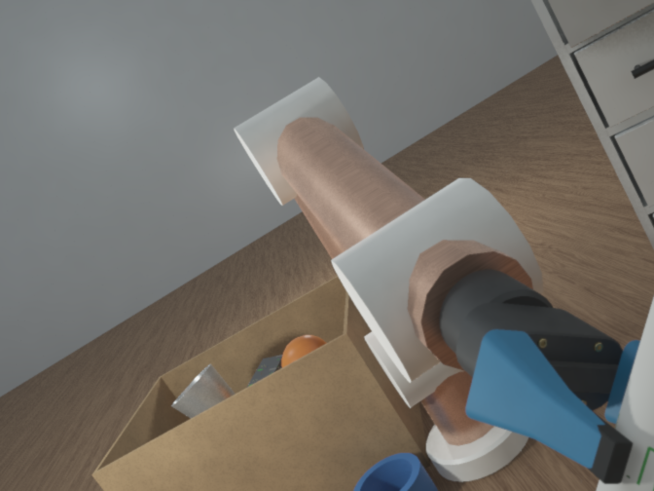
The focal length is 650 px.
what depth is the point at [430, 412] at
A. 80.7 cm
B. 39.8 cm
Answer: A
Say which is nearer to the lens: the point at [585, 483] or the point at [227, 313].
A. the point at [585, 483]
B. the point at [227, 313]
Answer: A
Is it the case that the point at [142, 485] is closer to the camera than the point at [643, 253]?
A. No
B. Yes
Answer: B
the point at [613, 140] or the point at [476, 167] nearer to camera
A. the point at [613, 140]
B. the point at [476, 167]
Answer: A
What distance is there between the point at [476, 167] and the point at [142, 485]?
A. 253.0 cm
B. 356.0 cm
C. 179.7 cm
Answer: C
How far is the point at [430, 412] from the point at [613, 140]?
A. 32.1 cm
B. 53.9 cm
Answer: B
